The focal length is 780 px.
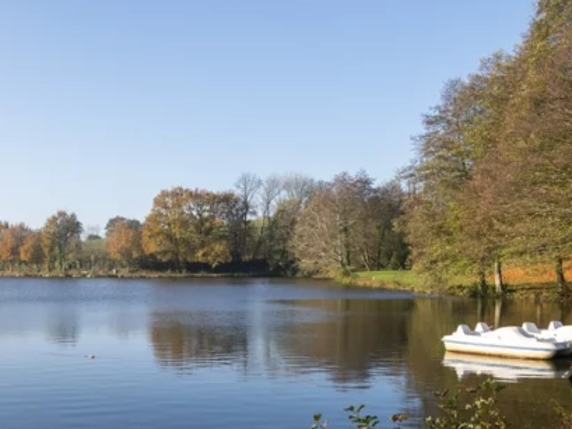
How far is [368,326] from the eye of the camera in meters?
35.5

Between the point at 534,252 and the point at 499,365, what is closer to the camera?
the point at 499,365

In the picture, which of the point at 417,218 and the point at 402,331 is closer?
the point at 402,331

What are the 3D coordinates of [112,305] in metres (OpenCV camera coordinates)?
(-11.86, 6.22, 51.84)

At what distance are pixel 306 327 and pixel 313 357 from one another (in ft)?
30.7

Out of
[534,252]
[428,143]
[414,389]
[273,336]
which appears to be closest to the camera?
[414,389]

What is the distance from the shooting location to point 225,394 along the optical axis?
1849 centimetres

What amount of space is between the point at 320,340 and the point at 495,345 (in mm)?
7294

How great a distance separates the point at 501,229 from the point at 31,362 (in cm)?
2510

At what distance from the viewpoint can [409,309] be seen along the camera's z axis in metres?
45.5

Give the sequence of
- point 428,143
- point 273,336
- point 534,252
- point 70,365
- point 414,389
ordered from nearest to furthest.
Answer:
point 414,389 → point 70,365 → point 273,336 → point 534,252 → point 428,143

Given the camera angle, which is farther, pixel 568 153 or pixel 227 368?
pixel 568 153

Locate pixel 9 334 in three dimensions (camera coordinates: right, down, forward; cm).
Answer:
(-1190, 516, 3180)

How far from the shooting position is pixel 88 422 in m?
15.1

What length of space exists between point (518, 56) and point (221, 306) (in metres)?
22.3

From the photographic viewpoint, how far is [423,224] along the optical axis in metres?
50.5

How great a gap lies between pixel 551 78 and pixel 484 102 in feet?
38.8

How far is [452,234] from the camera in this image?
49.0 meters

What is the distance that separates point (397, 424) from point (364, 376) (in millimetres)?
6264

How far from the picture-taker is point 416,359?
25.0 m

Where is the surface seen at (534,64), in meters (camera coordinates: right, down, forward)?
(11.47, -6.93, 40.83)

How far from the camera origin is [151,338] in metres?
30.6

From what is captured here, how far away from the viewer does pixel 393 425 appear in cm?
1505
